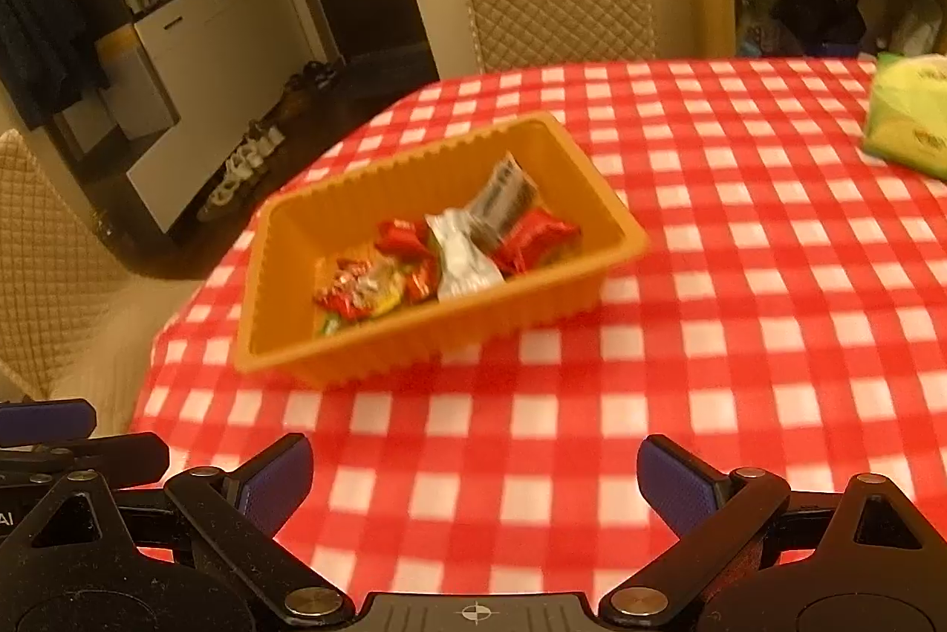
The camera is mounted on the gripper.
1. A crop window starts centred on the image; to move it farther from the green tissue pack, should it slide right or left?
left
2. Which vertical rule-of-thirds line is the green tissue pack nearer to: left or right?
right
